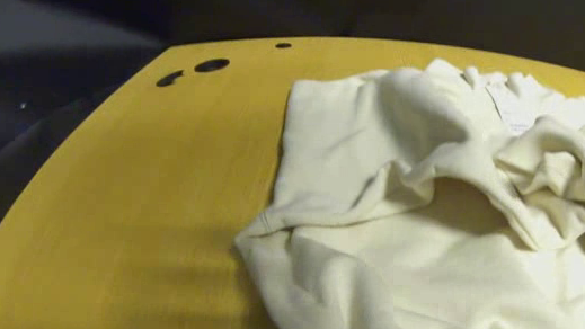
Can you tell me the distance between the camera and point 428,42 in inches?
21.94

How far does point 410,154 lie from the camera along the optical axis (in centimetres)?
26.9

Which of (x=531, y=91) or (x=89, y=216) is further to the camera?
(x=531, y=91)

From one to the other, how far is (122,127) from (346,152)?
27.7cm

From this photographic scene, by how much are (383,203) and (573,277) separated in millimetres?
134

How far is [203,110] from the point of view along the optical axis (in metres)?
0.402

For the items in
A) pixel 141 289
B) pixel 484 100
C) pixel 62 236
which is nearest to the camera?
pixel 141 289

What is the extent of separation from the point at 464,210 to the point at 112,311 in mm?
245

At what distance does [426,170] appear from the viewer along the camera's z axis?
20.3 centimetres

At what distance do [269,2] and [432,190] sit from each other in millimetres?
483

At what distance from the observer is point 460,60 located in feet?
1.628

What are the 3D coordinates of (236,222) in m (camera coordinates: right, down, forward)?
(-0.041, 0.045, 0.250)

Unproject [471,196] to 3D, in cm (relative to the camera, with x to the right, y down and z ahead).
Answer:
(11.7, 2.1, 21.6)

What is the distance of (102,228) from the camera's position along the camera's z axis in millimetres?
264

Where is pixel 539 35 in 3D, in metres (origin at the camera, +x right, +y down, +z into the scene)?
(0.380, -0.269, 0.462)

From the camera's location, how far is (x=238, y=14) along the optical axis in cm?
56.9

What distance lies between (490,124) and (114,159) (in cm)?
39.0

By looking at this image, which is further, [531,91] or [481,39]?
[481,39]

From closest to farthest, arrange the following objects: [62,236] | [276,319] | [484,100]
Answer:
[276,319]
[62,236]
[484,100]

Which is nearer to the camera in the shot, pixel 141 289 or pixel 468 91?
pixel 141 289

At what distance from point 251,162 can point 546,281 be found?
244 mm

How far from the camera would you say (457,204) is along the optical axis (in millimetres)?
216

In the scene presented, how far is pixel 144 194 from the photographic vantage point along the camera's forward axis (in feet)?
0.954
